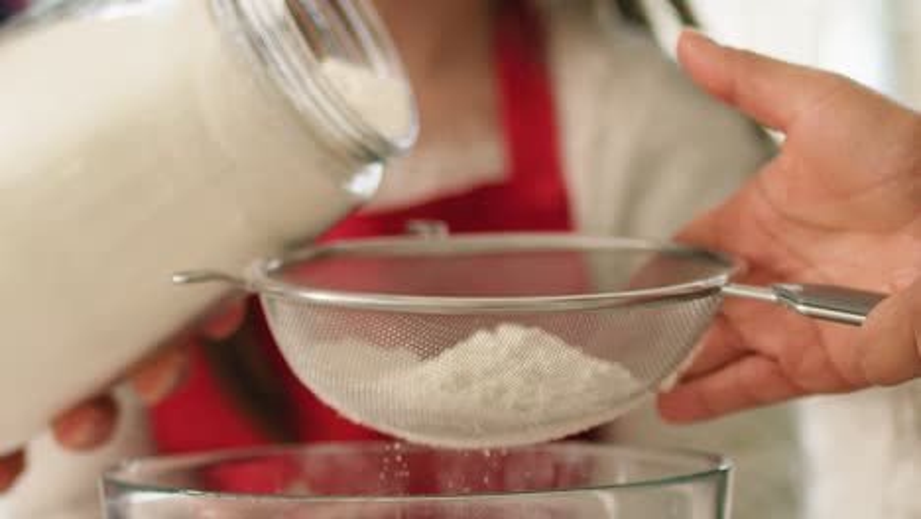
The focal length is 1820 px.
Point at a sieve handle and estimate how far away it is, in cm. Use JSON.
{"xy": [815, 299], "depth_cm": 63.3}
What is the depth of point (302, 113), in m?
0.692
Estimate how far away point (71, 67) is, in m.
0.695
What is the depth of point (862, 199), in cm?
73.0
